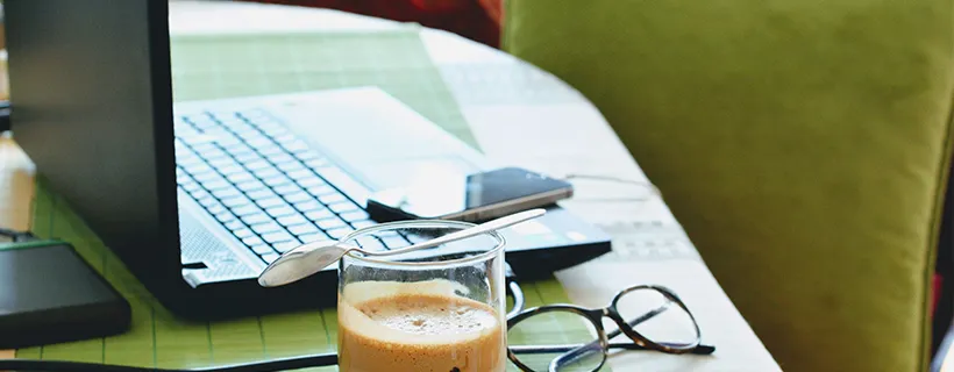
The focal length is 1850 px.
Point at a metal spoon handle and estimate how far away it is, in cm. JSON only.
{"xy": [469, 230], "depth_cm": 86.9}
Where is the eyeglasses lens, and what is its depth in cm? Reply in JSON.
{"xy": [657, 319], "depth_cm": 101.7}
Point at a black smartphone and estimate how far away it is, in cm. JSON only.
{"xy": [469, 195], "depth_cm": 110.3}
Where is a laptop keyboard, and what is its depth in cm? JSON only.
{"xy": [268, 183], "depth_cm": 112.6}
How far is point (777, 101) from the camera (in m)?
1.43
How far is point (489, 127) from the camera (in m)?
1.38
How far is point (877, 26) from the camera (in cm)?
137.1
